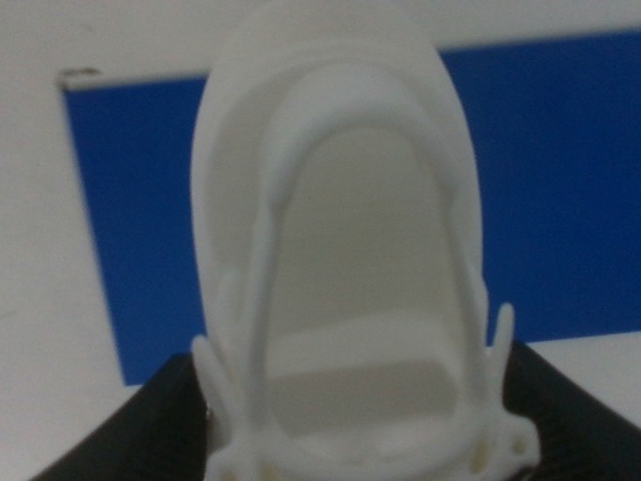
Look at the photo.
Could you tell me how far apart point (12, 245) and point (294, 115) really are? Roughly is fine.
10 cm
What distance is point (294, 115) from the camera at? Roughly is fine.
18 cm
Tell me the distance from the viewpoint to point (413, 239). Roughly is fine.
19 cm
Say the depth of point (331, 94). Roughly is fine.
18 cm
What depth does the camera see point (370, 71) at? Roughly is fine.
19 cm
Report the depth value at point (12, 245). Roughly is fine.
20 cm
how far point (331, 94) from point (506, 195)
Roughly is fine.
7 cm
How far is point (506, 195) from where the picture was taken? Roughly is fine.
20 cm
